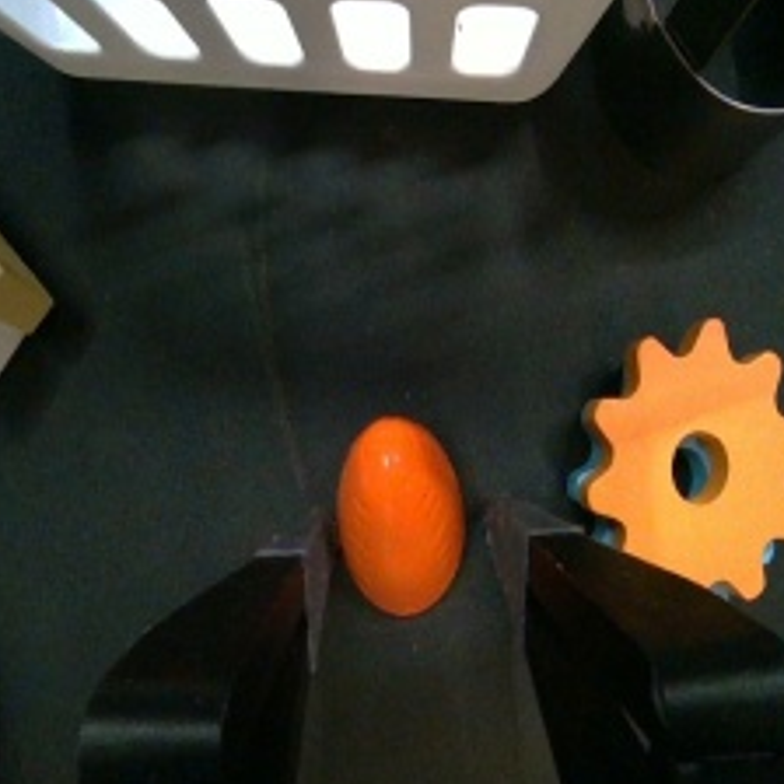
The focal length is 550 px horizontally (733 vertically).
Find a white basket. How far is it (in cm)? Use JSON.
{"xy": [432, 43], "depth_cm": 11.3}
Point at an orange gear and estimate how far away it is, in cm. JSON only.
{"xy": [705, 414], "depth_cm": 12.4}
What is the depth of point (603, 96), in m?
0.140
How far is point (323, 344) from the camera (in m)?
0.148
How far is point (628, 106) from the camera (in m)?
0.133
